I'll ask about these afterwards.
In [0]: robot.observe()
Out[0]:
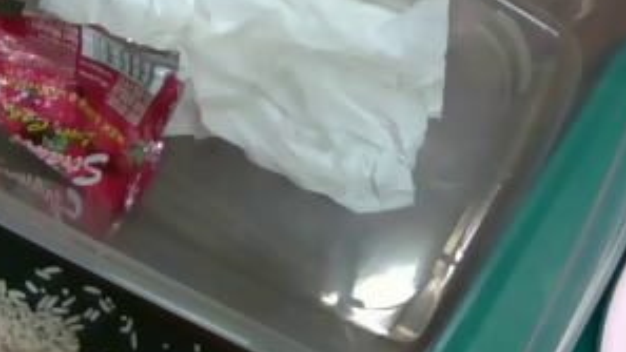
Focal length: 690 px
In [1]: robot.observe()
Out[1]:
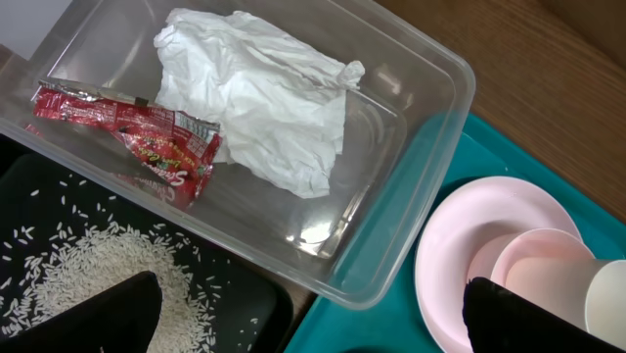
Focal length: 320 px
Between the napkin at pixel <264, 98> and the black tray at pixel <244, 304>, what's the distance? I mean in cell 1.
18.0 centimetres.

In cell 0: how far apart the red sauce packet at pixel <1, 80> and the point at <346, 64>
13.1 centimetres.

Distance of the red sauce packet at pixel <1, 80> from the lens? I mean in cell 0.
27.0 centimetres.

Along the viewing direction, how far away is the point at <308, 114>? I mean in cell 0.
26.3 centimetres.

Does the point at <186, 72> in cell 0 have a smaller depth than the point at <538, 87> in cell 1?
Yes.

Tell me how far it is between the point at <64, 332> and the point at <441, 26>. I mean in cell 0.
20.1 centimetres.

